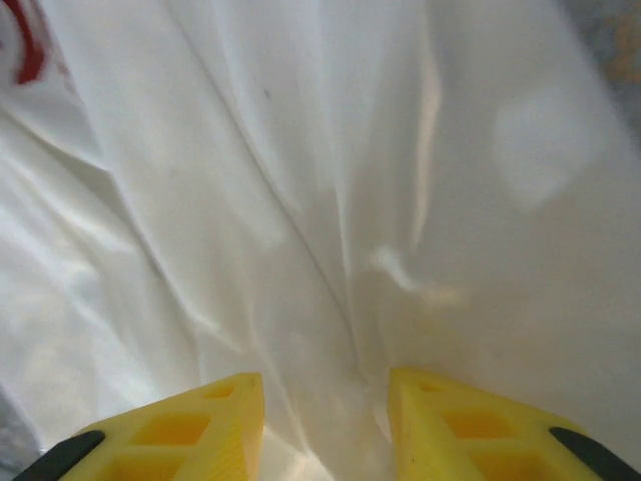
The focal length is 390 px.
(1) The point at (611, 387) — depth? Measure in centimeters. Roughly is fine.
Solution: roughly 8 cm
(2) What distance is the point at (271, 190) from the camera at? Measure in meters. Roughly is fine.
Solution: roughly 0.10 m
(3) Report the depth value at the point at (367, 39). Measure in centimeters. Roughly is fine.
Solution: roughly 8 cm
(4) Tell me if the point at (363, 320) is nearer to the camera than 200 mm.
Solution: yes
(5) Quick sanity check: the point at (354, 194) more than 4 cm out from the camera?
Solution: yes
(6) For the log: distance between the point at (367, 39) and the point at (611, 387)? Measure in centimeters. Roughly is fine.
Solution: roughly 9 cm
